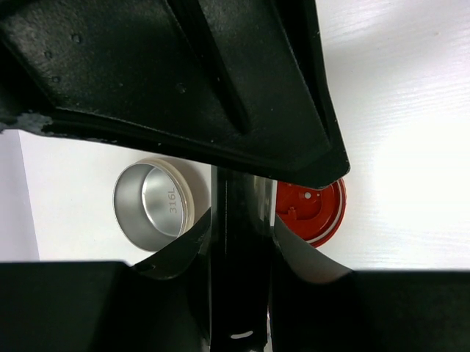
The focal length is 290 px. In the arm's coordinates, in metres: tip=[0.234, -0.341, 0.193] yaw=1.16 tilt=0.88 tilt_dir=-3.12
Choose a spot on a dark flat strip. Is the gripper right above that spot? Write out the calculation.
Dark flat strip: pixel (239, 257)
Going straight down, the gripper lands at: (316, 180)
Gap right in the picture ≈ 0.024 m (measured in the arm's xy plane; from this camera angle, the point appears left of the landing spot)
Gap up in the picture ≈ -0.003 m
Picture right, in the arm's axes = (cos(yaw), sin(yaw)) = (cos(1.16), sin(1.16)) = (0.399, 0.917)
Picture up, in the arm's axes = (-sin(yaw), cos(yaw)) = (-0.917, 0.399)
Move = gap right × picture right + gap up × picture up = 0.024 × (0.399, 0.917) + (-0.003) × (-0.917, 0.399) = (0.012, 0.021) m
New position = tip + move = (0.234, -0.341) + (0.012, 0.021) = (0.246, -0.320) m
Length of the move = √(0.012² + 0.021²) = 0.024 m
Lined up (within 0.02 m)? 0.024 ≥ 0.02, so no
